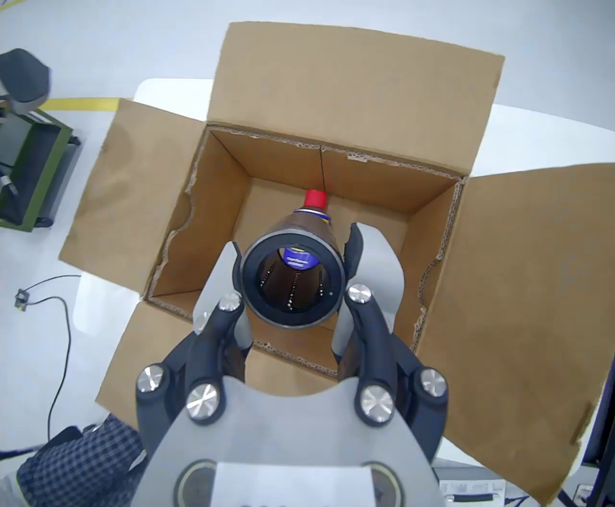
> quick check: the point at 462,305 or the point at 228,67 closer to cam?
The point at 462,305
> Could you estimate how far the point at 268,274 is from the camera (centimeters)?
Roughly 12.7 cm
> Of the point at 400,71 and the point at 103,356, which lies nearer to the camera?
The point at 400,71
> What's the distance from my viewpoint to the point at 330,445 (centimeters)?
Roughly 5.0 cm
